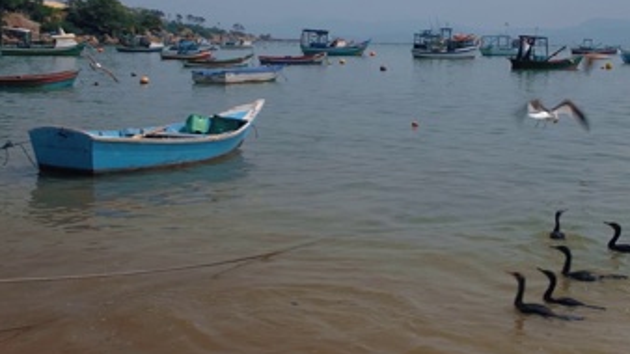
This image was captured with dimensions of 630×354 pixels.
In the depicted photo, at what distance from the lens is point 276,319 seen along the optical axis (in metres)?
9.32

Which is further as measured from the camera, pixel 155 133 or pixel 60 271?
pixel 155 133

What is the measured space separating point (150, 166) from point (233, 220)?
4939 mm

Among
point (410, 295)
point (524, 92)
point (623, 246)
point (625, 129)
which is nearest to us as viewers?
point (410, 295)

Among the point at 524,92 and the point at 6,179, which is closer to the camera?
the point at 6,179

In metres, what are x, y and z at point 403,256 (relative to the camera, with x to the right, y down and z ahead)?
(1.34, 1.18, 11.94)

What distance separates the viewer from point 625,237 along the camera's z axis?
43.3 feet

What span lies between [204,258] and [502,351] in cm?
493

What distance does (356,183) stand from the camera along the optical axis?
699 inches

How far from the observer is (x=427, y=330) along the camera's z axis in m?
8.98

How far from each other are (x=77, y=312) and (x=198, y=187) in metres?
7.84

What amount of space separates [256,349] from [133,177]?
397 inches

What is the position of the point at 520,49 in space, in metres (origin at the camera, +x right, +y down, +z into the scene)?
(17.11, -10.58, 64.25)

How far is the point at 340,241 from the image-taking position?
12721 millimetres

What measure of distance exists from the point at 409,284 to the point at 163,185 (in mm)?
8148

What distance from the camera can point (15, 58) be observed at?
7252 cm

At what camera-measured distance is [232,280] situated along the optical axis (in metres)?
10.7

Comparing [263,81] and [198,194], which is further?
[263,81]

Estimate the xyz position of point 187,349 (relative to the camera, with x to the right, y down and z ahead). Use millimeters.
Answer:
(-1321, 1785, 8441)

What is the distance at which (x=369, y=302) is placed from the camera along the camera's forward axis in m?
9.90

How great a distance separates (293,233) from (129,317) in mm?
4371

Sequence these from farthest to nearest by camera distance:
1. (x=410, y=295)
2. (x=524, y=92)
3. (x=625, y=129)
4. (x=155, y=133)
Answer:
(x=524, y=92) > (x=625, y=129) > (x=155, y=133) > (x=410, y=295)

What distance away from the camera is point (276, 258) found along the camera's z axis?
1177cm
